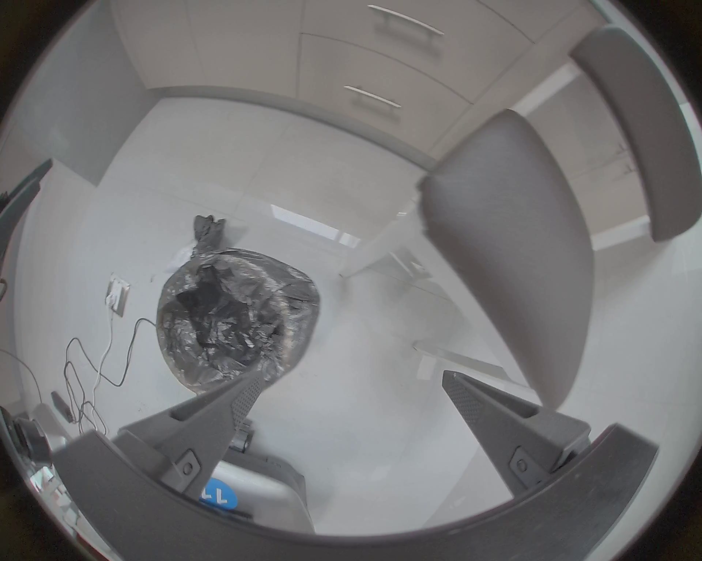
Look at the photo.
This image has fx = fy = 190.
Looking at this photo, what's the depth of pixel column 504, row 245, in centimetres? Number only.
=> 10.9
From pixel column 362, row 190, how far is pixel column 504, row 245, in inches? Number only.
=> 21.4
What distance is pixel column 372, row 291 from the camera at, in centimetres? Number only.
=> 56.1
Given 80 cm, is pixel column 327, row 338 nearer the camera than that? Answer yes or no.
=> Yes
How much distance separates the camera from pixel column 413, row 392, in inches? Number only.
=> 22.4
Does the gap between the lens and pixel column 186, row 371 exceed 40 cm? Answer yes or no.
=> No
